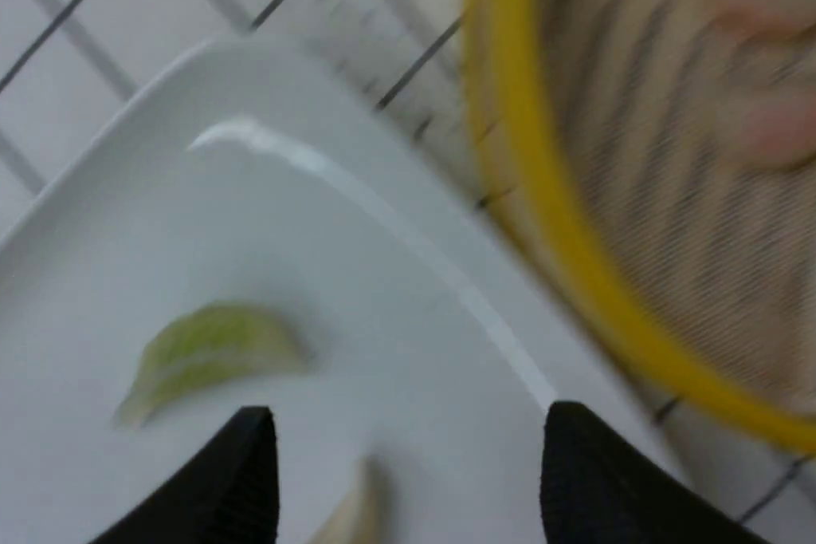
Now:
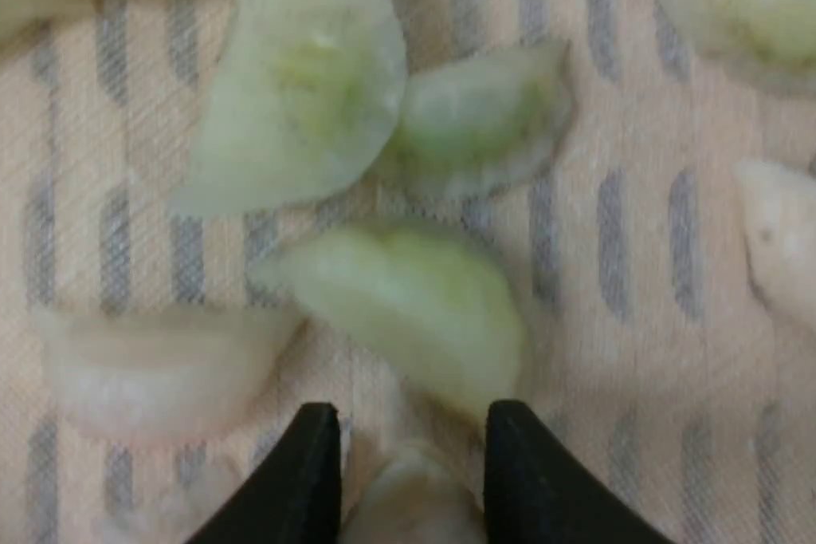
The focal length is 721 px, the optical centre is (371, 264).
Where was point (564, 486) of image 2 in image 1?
on the gripper
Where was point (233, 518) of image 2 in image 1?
on the gripper
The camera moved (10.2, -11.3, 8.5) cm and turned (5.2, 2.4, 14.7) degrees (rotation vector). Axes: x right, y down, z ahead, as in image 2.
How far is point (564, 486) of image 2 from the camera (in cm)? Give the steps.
Match in image 1: it moves with the camera, so can't triangulate
Depth ≈ 8.2 cm
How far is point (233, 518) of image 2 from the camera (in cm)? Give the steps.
Match in image 1: it moves with the camera, so can't triangulate
Depth ≈ 7.7 cm
